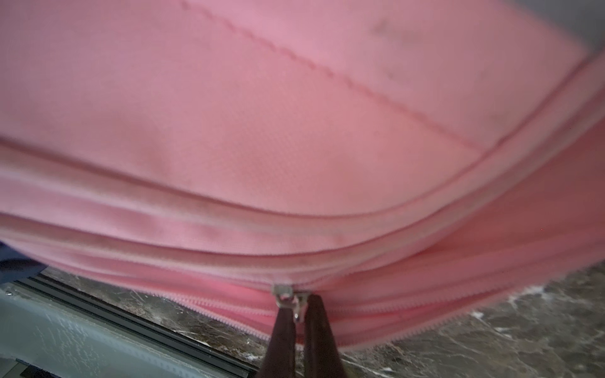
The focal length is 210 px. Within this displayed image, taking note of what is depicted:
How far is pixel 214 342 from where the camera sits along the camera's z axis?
0.272 metres

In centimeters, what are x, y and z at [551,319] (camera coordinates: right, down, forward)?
(17.2, 8.3, 14.4)

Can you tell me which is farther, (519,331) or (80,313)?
(80,313)

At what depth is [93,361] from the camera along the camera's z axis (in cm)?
42.3

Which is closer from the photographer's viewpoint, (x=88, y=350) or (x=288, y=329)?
(x=288, y=329)

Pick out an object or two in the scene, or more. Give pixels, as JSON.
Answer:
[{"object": "metal slider", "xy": [283, 292]}]

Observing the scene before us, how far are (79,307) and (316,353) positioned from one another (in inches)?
17.10

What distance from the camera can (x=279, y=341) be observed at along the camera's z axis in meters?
0.070

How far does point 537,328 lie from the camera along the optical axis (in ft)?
0.494

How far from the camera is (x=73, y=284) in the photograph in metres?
0.282

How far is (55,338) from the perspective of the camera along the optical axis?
40.1cm

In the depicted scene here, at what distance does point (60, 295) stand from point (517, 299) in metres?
0.522

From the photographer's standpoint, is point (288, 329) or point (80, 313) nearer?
point (288, 329)

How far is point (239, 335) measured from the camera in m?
0.250

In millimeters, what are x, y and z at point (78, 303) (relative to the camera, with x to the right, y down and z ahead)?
(-316, 153, 302)

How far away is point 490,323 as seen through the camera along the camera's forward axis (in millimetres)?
158

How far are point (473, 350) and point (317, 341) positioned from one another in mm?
194

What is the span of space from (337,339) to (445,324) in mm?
93
